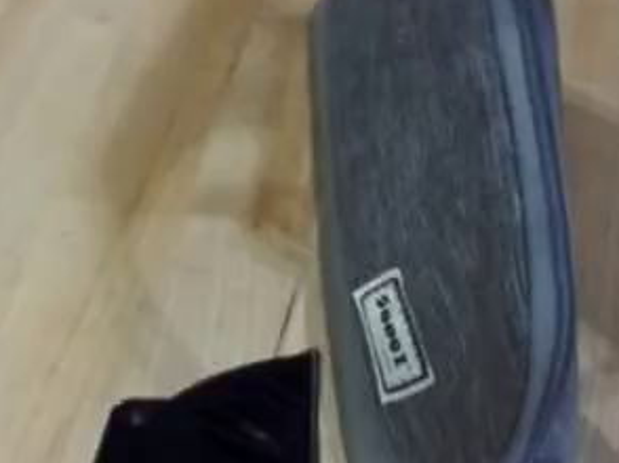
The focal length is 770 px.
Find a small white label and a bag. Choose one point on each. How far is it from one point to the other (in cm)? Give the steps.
Small white label: at (403, 369), depth ≈ 22.8 cm
Bag: at (436, 74), depth ≈ 22.2 cm
Gap in the image plane ≈ 8.6 cm
Depth gap = 22.8 - 22.2 = 0.6 cm
Total distance = √(gap in the image plane² + depth gap²) = √(8.6² + 0.6²) = 8.6 cm
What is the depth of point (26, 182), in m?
0.277
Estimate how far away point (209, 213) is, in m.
0.284
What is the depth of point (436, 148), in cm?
22.0
